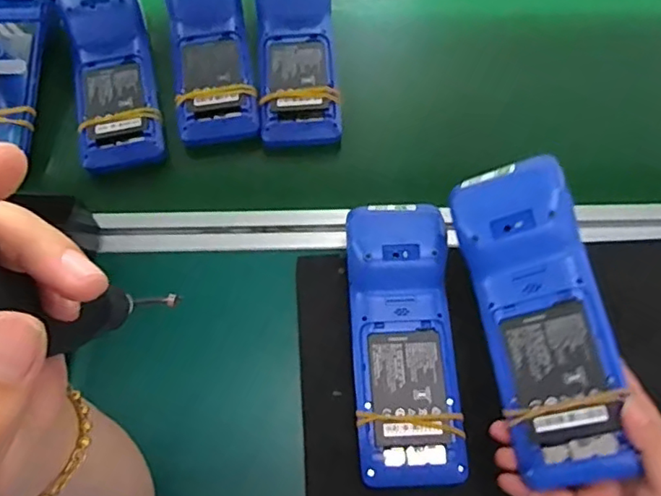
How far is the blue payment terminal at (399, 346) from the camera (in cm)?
45.3
